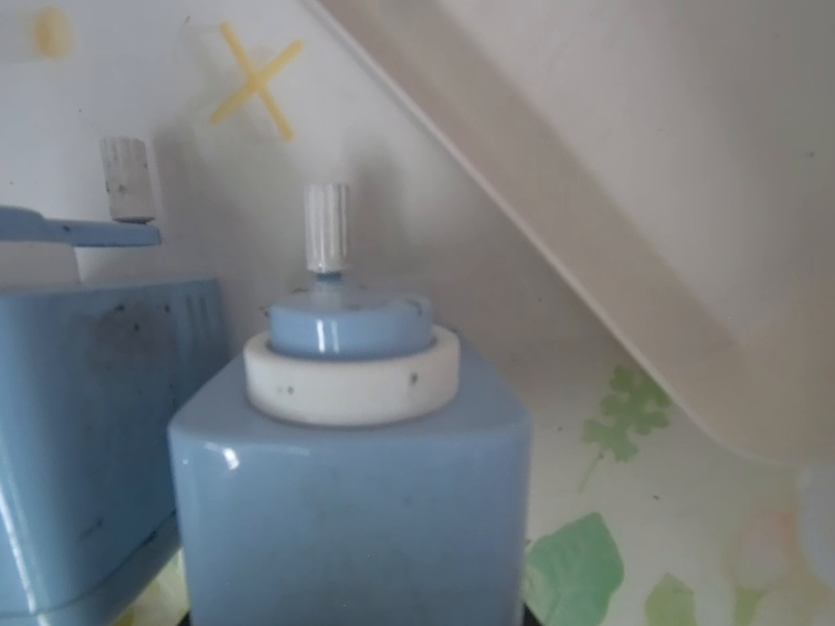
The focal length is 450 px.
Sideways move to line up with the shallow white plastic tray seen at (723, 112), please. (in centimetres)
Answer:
Relative to the jaws, the side-to-side position of the shallow white plastic tray seen at (723, 112) is 8.9 centimetres right.
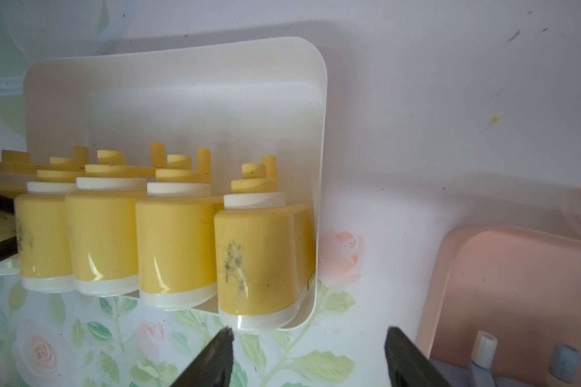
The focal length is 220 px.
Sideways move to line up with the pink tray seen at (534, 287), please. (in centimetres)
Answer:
Relative to the jaws, the side-to-side position of the pink tray seen at (534, 287) is 15.9 centimetres right.
